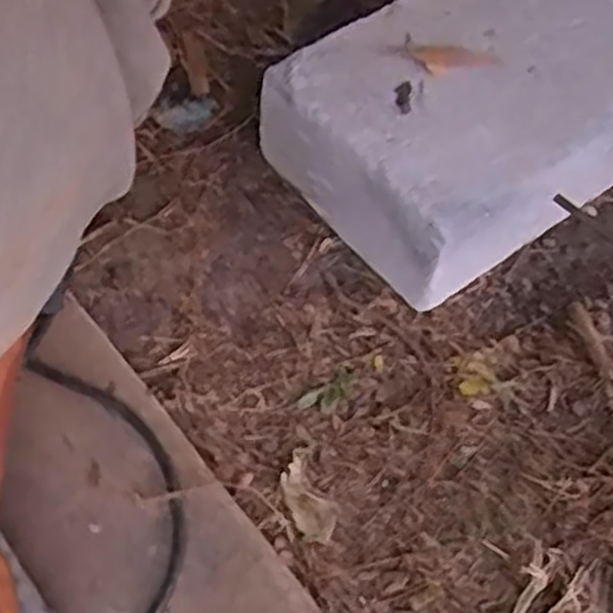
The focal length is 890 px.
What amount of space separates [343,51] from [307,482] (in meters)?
0.319

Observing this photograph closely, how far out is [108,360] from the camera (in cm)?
59.0

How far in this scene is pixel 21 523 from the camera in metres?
0.526

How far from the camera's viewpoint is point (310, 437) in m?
0.583

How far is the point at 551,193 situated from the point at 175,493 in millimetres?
331

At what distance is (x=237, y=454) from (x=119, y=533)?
0.092 metres

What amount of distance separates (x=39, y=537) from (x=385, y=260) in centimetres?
30.6

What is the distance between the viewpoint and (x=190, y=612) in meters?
0.487

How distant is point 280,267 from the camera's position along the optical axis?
0.671m

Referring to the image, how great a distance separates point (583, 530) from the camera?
0.555 metres

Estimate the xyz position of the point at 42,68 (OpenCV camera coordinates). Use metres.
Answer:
(-0.044, -0.040, 0.148)

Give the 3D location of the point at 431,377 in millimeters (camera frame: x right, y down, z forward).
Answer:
(87, 49, 621)

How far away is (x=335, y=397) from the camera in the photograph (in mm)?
603

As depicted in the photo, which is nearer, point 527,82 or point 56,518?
point 56,518

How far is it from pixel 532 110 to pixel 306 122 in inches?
6.43

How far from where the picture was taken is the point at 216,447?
0.571 meters

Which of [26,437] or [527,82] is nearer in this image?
[26,437]

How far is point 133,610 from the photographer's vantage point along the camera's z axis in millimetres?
492

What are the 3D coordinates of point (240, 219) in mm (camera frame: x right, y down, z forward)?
(-51, -67, 687)

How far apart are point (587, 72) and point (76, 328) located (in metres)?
0.426

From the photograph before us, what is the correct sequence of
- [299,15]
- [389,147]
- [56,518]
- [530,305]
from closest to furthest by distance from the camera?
[56,518], [389,147], [530,305], [299,15]

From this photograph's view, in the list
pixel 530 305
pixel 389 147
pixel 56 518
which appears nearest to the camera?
pixel 56 518

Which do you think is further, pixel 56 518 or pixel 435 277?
pixel 435 277
